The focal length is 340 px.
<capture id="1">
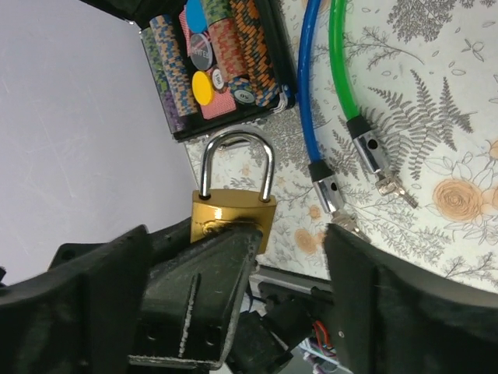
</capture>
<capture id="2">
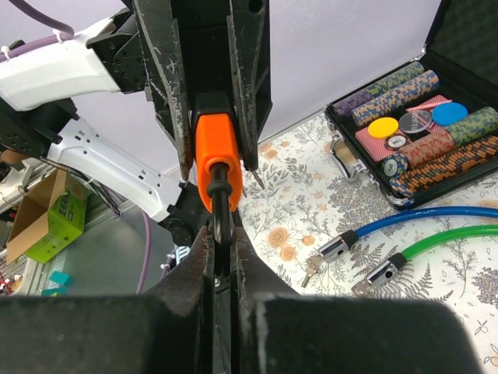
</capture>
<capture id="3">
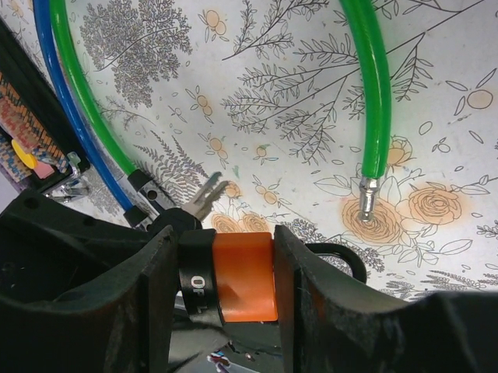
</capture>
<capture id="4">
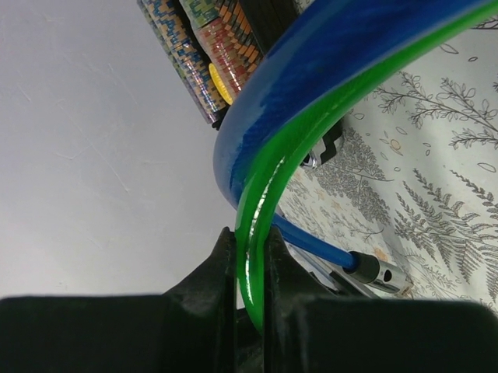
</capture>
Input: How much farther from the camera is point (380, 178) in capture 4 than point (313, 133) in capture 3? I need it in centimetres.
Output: 3.3 centimetres
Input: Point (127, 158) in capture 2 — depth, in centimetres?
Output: 50.0 centimetres
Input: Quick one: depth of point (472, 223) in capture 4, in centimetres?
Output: 18.8 centimetres
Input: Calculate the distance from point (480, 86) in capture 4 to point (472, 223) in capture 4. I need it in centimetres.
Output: 8.8 centimetres
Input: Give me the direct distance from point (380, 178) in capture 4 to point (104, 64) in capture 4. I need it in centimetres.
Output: 49.1 centimetres
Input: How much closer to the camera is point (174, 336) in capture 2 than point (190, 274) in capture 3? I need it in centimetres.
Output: 10.3 centimetres
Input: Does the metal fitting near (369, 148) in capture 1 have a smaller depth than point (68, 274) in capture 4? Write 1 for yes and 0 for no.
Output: 1
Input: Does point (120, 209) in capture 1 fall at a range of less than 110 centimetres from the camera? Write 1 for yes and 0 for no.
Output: 1
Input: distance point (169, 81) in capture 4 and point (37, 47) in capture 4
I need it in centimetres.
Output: 20.1 centimetres
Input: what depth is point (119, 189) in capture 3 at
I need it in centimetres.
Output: 40.0 centimetres
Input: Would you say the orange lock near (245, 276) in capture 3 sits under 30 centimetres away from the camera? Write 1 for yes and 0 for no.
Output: 1
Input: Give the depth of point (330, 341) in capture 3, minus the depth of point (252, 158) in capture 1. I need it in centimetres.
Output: -44.1 centimetres
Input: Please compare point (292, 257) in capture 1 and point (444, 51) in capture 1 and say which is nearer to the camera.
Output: point (444, 51) in capture 1
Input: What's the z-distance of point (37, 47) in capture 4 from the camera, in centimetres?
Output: 51.5 centimetres
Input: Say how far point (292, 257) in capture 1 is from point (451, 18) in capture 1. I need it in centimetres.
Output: 35.4 centimetres
